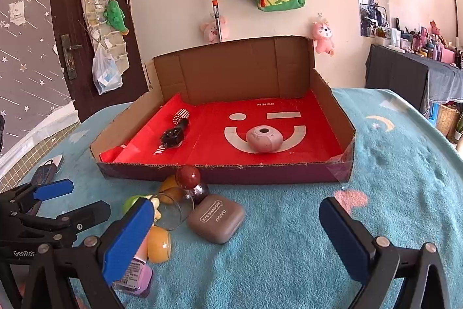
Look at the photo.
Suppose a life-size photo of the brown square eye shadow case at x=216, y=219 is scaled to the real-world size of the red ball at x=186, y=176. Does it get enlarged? no
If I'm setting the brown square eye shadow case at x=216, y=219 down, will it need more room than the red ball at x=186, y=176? yes
